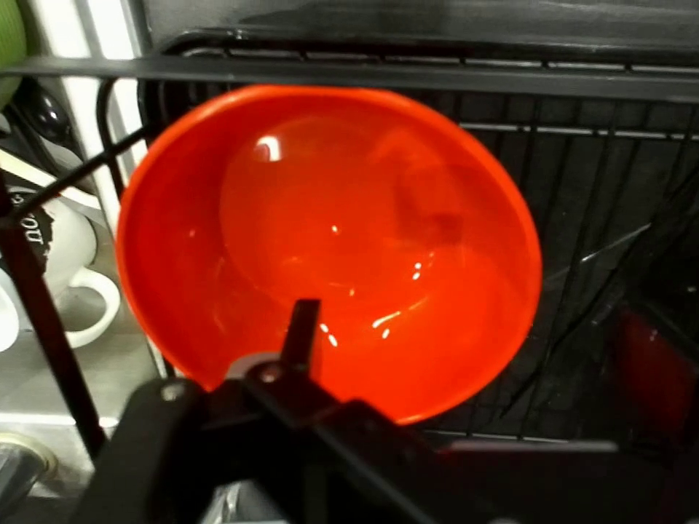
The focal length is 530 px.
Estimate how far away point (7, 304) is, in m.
0.35
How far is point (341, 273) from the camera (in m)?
0.23
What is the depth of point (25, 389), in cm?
39.8
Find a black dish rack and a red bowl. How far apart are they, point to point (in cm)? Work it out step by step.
Black dish rack: at (636, 137), depth ≈ 20.6 cm
Red bowl: at (313, 191), depth ≈ 20.7 cm
Difference in the image plane ≈ 12.7 cm
Depth difference = 20.7 - 20.6 = 0.1 cm
Total distance = √(difference in the image plane² + depth difference²) = √(12.7² + 0.1²) = 12.7 cm
